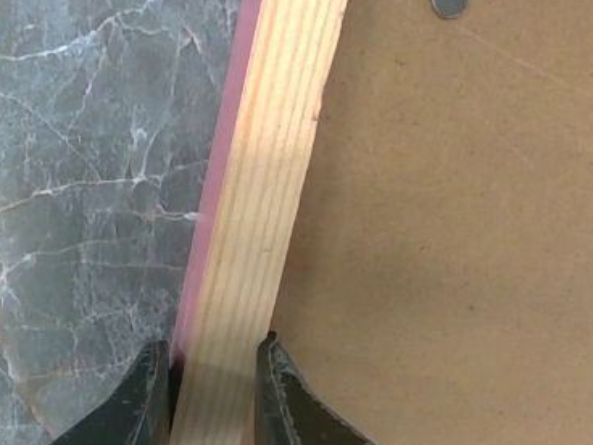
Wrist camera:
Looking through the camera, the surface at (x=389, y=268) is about 155 mm away.
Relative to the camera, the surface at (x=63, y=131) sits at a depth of 138 mm.
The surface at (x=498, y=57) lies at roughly 149 mm from the camera.
